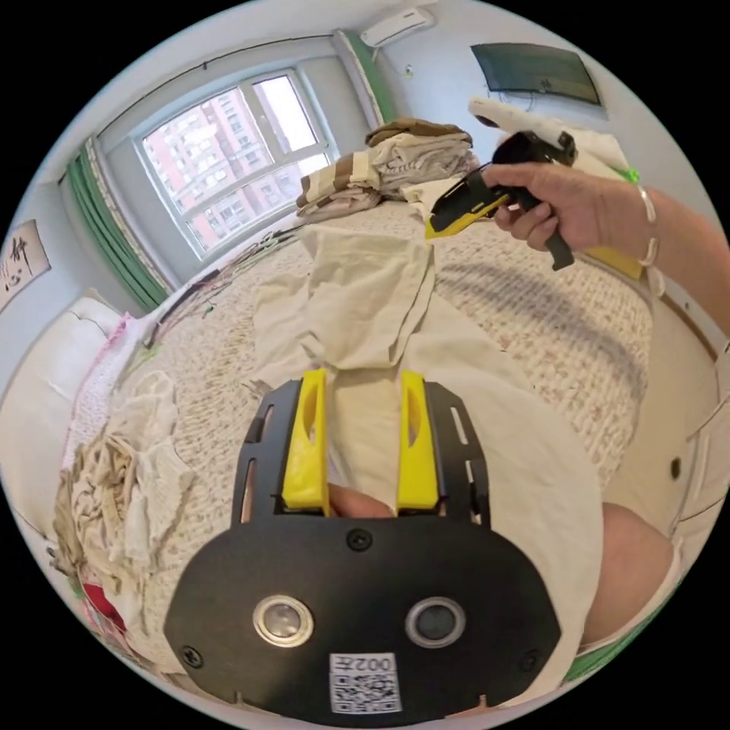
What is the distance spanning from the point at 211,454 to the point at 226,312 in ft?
1.375

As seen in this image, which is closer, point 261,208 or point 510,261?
point 510,261

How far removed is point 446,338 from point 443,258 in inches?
7.59

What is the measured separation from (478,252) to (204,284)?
105.4cm

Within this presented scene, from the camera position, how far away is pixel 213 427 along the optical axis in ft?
0.806

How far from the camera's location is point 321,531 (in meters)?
0.047

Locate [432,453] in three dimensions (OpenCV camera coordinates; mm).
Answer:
(24, 30, 75)

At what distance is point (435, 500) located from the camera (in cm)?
6.1

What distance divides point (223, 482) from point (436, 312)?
310 millimetres

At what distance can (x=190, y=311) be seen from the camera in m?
0.627

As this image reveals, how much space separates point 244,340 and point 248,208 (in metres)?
2.299

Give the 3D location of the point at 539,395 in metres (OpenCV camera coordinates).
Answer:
(0.147, 0.019, 0.150)

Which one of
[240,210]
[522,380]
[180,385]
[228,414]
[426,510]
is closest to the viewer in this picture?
[426,510]

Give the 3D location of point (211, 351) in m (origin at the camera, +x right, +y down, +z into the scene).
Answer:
(-0.338, -0.046, 0.392)

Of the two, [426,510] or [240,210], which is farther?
[240,210]

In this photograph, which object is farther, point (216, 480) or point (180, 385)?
point (180, 385)

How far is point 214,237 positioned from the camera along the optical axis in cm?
158.0

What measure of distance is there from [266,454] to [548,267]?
0.405 meters

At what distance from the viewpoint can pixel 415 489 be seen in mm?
65

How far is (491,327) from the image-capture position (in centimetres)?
20.6

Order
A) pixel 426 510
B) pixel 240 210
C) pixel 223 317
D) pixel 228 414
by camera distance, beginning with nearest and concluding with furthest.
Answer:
pixel 426 510
pixel 228 414
pixel 223 317
pixel 240 210

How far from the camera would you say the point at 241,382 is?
0.916ft

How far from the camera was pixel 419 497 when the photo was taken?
0.062 m
